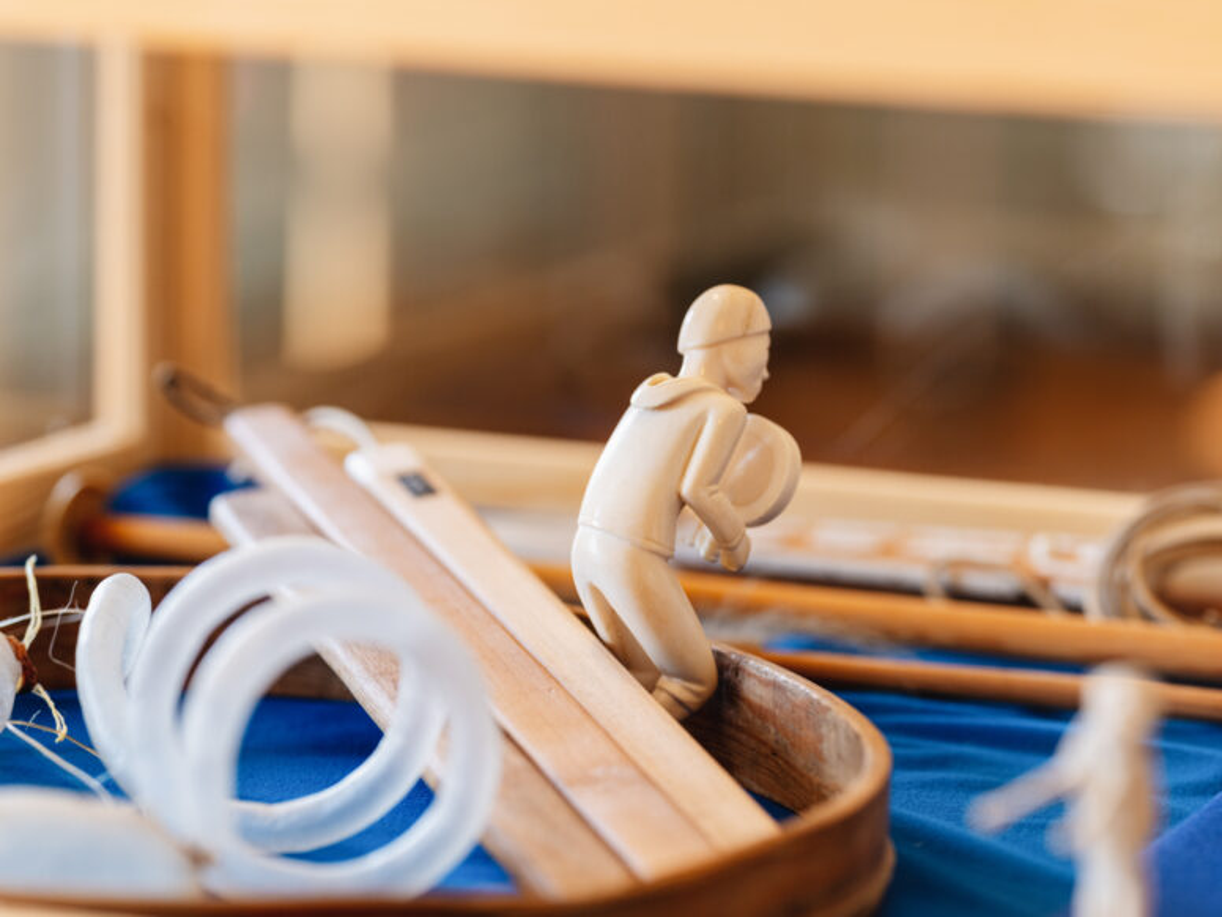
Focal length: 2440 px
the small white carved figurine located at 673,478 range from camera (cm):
56.4
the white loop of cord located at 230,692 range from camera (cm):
45.6
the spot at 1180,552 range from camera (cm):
78.3
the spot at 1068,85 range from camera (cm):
97.5
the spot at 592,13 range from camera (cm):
101.4
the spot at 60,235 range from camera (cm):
97.7
